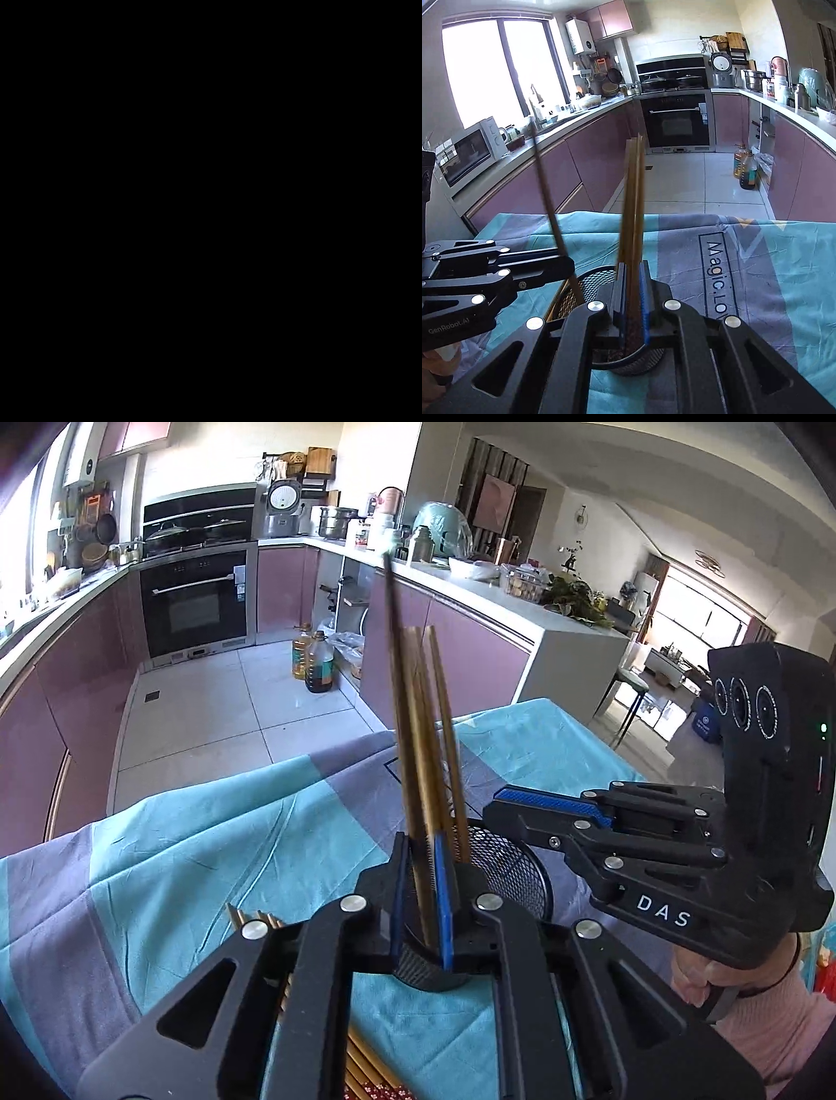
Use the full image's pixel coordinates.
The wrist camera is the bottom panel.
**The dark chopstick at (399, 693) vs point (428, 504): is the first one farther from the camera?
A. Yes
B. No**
B

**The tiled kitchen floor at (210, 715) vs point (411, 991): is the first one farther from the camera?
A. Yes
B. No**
A

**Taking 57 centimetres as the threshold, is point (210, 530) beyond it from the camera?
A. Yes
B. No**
A

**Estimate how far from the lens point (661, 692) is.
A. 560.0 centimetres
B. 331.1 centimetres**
B

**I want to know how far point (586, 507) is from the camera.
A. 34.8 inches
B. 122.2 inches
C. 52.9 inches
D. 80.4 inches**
B

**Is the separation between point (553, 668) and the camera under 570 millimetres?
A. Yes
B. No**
B

